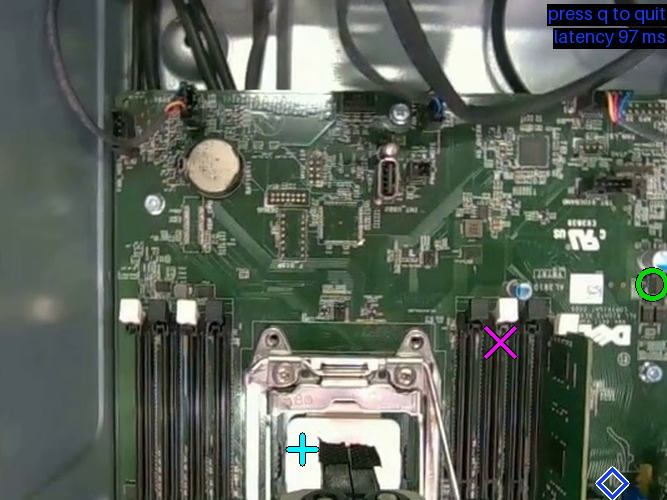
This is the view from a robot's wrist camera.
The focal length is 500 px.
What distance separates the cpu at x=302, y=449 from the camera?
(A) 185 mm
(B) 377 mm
(A)
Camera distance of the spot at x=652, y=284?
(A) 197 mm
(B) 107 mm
(A)
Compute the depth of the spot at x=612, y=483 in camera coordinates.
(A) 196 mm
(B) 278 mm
(A)
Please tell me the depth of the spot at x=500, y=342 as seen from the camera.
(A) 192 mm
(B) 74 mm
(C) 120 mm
(A)
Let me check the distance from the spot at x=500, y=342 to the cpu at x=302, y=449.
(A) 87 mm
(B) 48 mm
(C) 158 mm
(A)
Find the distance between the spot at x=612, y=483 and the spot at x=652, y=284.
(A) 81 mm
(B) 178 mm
(A)
